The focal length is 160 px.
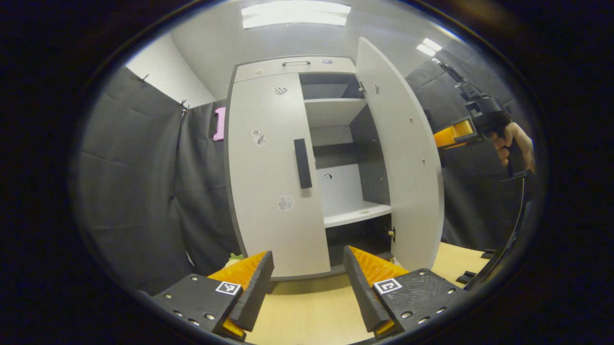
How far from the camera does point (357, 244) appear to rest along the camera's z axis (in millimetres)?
670

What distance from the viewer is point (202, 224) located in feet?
2.901

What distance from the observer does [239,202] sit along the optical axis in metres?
0.449

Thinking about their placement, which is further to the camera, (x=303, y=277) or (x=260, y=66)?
(x=260, y=66)

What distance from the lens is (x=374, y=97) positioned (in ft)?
1.485

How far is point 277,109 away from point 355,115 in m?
0.405

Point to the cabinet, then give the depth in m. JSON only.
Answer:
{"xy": [268, 66], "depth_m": 0.506}

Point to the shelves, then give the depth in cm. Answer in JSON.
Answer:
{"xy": [357, 213], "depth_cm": 54.8}

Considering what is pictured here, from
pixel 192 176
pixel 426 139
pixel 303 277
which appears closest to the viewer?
pixel 426 139

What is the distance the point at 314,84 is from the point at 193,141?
1018mm

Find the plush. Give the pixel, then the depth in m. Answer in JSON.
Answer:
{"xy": [233, 258], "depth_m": 0.561}

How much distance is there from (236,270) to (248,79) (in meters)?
0.702

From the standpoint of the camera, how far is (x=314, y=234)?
450 mm

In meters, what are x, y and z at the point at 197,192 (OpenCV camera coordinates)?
(-0.786, 0.148, 0.906)

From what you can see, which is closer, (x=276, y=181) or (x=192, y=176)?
(x=276, y=181)

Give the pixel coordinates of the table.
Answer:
[307,316]

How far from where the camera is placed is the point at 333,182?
2.641ft

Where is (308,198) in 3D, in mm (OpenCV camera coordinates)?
(7, 80, 457)

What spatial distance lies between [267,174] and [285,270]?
1.255 feet

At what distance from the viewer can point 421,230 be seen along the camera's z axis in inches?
12.53

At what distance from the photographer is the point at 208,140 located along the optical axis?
39.04 inches
